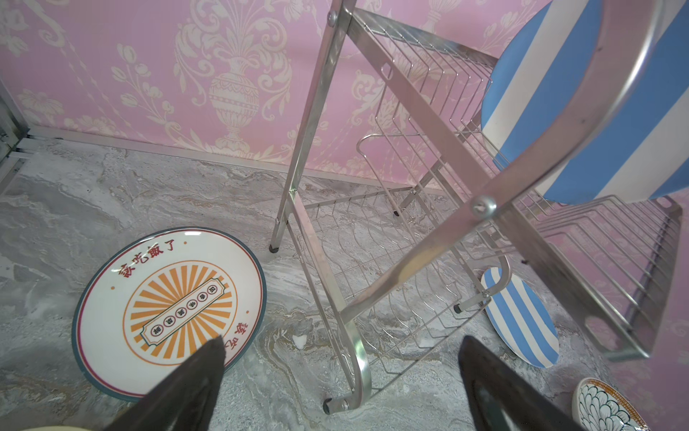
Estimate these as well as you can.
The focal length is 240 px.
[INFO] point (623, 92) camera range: 0.07 meters
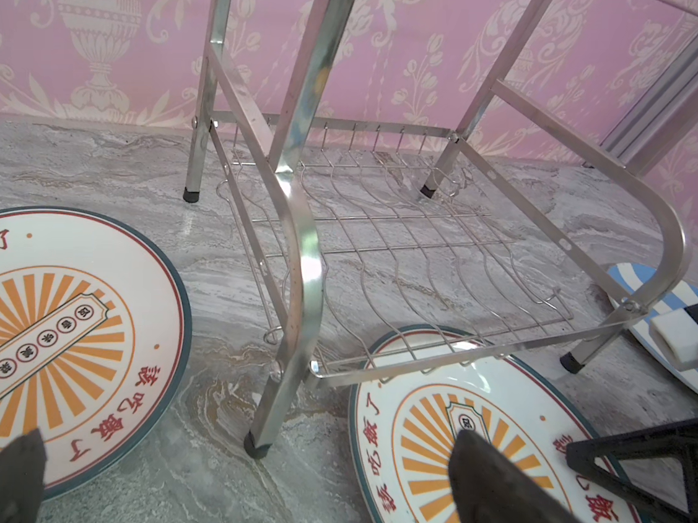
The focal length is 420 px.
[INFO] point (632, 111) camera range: 0.85 meters
